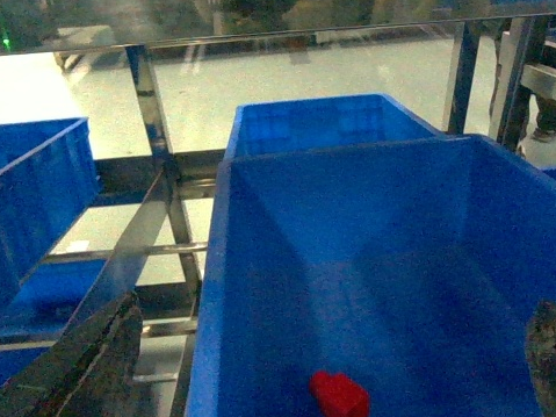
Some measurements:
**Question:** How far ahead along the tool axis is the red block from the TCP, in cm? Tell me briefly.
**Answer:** Roughly 19.3 cm ahead of the tips.

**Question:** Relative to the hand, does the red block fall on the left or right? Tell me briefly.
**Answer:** Right, no doubt.

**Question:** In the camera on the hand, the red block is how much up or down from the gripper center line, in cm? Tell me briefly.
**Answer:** Go 28.8 cm down.

